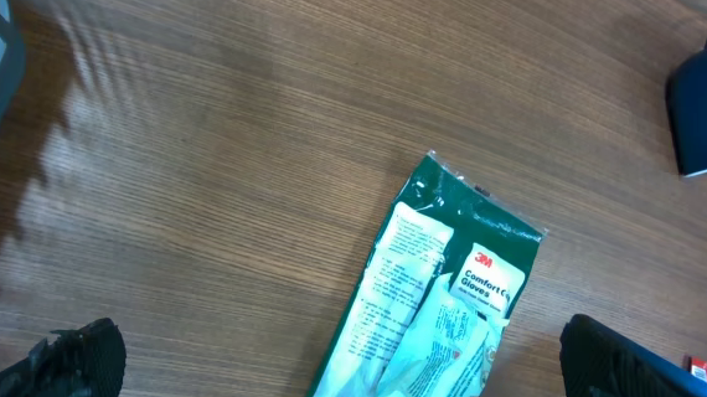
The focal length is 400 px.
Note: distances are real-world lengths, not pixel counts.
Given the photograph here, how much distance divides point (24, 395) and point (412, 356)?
25.1 cm

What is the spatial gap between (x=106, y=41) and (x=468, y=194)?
0.923 ft

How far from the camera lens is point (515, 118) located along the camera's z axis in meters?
0.354

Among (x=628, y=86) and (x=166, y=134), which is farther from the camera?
(x=628, y=86)

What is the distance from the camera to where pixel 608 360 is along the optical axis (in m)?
0.075

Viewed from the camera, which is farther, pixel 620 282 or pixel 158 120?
pixel 620 282

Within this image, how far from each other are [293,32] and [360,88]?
0.065 metres

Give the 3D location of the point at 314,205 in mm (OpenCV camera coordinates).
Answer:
(-29, 5, 299)

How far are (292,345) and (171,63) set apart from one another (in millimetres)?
215

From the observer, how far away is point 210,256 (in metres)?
0.276

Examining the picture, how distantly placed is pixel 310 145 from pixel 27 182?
182mm

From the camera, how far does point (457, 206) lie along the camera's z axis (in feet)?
1.042

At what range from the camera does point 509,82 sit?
13.93 inches

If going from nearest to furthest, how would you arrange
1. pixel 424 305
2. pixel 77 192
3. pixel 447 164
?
pixel 77 192 → pixel 424 305 → pixel 447 164

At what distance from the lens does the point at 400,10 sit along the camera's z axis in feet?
1.077

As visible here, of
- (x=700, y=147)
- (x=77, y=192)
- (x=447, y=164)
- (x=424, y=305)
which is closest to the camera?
(x=77, y=192)

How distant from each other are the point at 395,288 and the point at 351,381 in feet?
0.235

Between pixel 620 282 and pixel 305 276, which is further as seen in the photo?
pixel 620 282

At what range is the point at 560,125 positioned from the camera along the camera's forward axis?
367mm

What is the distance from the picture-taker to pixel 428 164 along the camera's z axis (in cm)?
31.6

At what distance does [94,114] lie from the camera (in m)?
0.261

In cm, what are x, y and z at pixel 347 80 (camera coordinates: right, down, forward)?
(-0.4, -9.2, 31.2)

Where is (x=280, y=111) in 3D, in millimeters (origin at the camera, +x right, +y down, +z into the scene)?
(-53, -64, 296)
